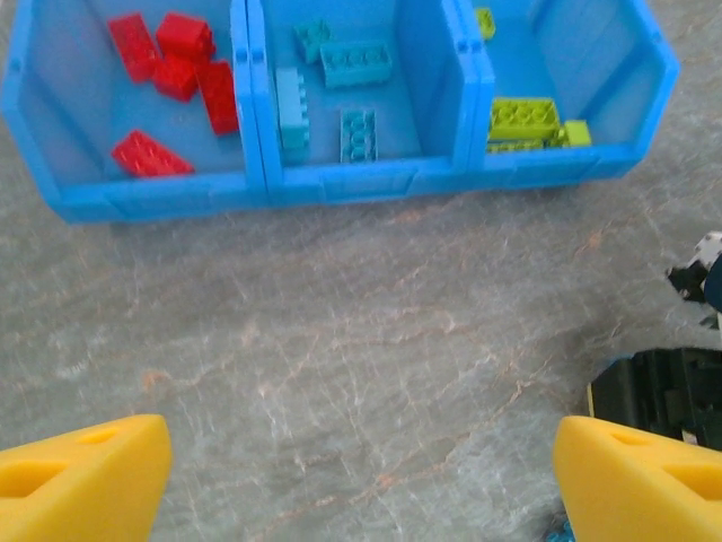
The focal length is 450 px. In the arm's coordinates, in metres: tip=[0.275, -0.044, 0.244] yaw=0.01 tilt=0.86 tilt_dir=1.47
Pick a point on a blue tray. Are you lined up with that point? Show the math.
Blue tray: pixel (361, 183)
Where the gripper would land if lowered straight down: (327, 452)
Error right in the picture ≈ 0.021 m
Error up in the picture ≈ 0.191 m
Picture right, in the arm's axes = (cos(yaw), sin(yaw)) = (cos(0.01), sin(0.01)) = (1.000, 0.010)
Picture up, in the arm's axes = (-sin(yaw), cos(yaw)) = (-0.010, 1.000)
Move = error right * picture right + error up * picture up = 0.021 * (1.000, 0.010) + 0.191 * (-0.010, 1.000) = (0.019, 0.191) m
New position = tip + move = (0.275, -0.044) + (0.019, 0.191) = (0.294, 0.147) m
Distance to move = sqrt(0.019^2 + 0.191^2) = 0.192 m
Lined up (within 0.02 m)? 0.192 >= 0.02, so no
